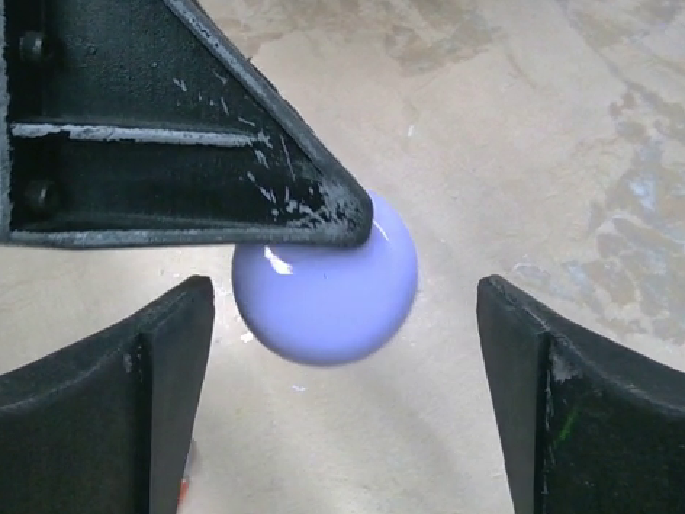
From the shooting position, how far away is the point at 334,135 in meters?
0.34

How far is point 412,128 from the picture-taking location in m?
0.35

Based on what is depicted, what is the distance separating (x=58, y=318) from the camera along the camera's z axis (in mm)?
295

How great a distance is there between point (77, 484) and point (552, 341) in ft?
0.25

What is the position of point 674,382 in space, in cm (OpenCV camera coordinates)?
(4.7, 1.8, 8.0)

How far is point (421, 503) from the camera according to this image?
0.25m

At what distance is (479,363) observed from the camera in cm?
28.0

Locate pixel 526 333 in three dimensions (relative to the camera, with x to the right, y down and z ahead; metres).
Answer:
(0.035, 0.015, 0.110)

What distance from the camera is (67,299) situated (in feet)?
0.98

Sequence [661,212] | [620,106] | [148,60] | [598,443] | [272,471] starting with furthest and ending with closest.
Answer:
[620,106], [661,212], [272,471], [148,60], [598,443]

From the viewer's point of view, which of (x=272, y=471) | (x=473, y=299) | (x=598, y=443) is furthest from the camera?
(x=473, y=299)

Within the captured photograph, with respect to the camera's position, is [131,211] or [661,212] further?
[661,212]

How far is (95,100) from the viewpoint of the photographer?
0.12 m

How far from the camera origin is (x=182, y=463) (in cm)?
12.5

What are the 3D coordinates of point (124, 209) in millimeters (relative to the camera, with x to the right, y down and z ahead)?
(-48, -10, 125)

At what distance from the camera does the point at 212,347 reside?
28.7 centimetres

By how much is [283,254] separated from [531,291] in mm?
193

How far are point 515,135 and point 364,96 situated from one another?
3.82 inches

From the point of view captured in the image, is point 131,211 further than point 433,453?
No

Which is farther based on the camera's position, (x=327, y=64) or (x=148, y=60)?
(x=327, y=64)

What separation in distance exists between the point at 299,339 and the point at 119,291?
0.633 feet

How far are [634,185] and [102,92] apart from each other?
0.30 meters

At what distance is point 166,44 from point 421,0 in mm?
329
